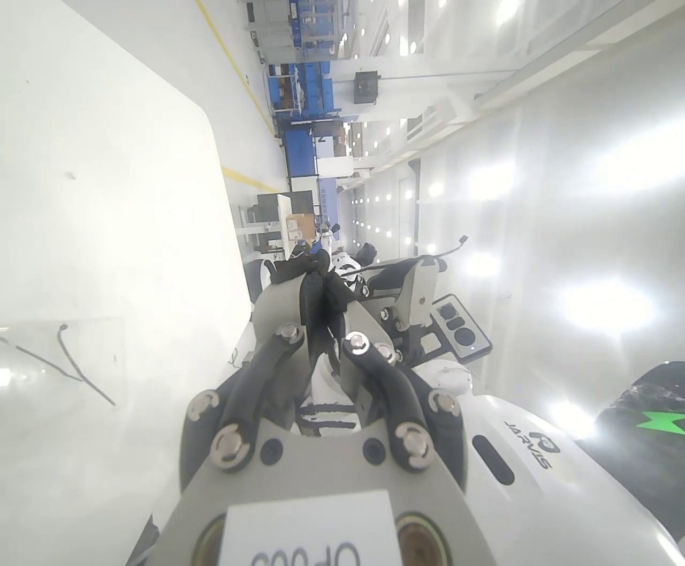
**Give me the range from the camera to point (x=451, y=16). Give it in metres. A rough figure will do.**
4.2 meters

**Where along the depth axis is point (x=62, y=41), counting from the camera? Give it in metres. A rough figure will do.**
0.3 meters

**Say how far point (x=474, y=245) is from point (x=157, y=65). Give it in metres. A rough figure will do.**
5.3 meters

**how far between point (x=451, y=16) and point (x=62, y=41)
Give it in metres. A rough figure will do.**
6.4 meters

**What's the distance to point (x=564, y=71) from the camera position? Give it in metres. A rough figure will do.**
3.4 meters

